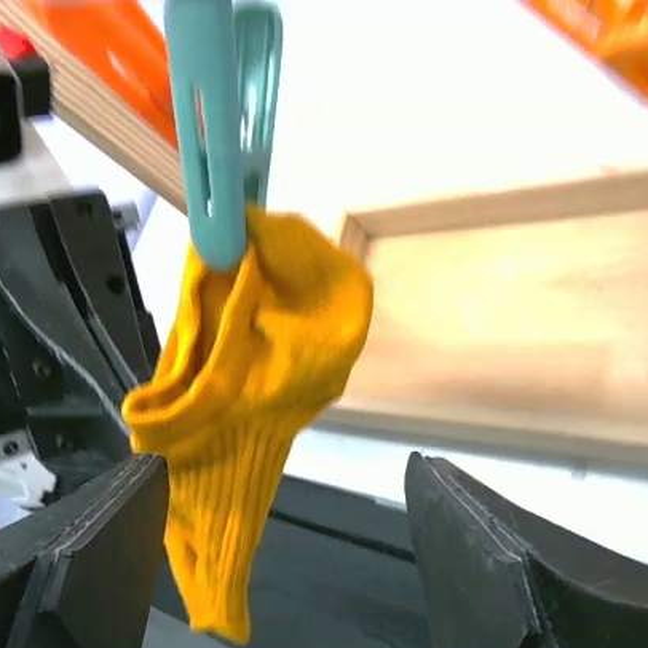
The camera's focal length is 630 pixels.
Of the right or left border of the picture, which does the teal clip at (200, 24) sit nearer to? Answer: Left.
Rotate this image 180 degrees: would the teal clip then appear higher than the mustard sock at (267, 335)? Answer: No.
With x growing to the right, is centre_x minus the teal clip's x less than zero? Answer: No.
